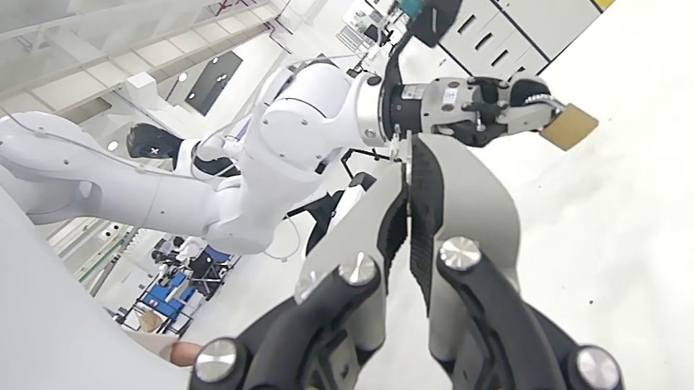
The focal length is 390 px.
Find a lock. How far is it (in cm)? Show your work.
Location: (572, 123)
Edge pixels: (554, 144), (585, 112)
Apparent size = √((585 - 554)² + (144 - 112)²) = 45 px
Actual size ≈ 3.9 cm
Depth = focal length × actual size / apparent size = 390 × 3.9 / 45 = 33.8 cm
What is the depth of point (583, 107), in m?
0.450
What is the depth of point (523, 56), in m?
2.134
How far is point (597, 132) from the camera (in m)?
0.402
